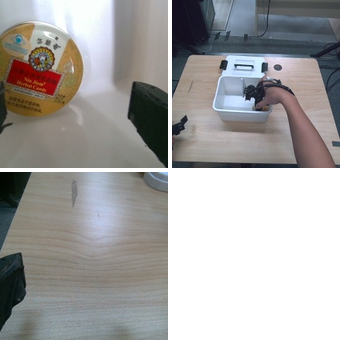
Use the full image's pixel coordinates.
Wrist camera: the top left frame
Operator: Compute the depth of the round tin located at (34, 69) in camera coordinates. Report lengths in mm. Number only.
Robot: 117
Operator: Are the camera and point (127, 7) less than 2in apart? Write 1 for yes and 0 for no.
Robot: 0
